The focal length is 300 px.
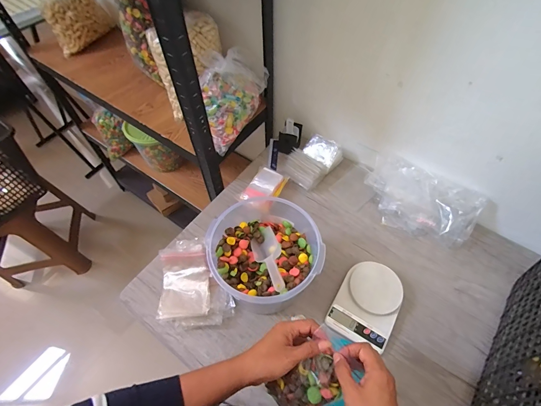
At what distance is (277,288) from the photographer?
1.718 feet

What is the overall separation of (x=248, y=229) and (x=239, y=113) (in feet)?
1.048

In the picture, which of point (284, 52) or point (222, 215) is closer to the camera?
point (222, 215)

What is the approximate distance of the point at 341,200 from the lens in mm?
815

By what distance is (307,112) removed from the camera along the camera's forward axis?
87.3 cm

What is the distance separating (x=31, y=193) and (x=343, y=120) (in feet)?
3.781

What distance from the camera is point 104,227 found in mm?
1693

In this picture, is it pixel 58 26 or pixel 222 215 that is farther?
pixel 58 26

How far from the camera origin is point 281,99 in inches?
34.90

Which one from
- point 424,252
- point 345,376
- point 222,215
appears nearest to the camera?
point 345,376

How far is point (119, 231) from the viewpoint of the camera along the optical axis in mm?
1788

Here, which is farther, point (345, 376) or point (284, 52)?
point (284, 52)

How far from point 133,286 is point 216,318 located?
220 mm

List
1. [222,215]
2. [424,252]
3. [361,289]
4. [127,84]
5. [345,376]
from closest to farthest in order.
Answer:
[345,376] < [222,215] < [361,289] < [424,252] < [127,84]

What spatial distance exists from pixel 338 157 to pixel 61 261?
1.306m

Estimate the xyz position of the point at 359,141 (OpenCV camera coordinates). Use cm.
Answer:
(25.4, -17.6, 84.5)

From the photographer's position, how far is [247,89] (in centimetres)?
77.8

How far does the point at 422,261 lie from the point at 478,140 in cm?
29.5

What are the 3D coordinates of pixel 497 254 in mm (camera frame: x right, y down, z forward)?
(570, 128, 741)

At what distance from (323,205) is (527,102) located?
0.471 metres

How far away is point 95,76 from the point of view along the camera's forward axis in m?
0.987

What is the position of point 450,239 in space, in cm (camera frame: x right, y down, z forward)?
(43.1, 8.7, 70.9)

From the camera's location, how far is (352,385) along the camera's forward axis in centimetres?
37.2
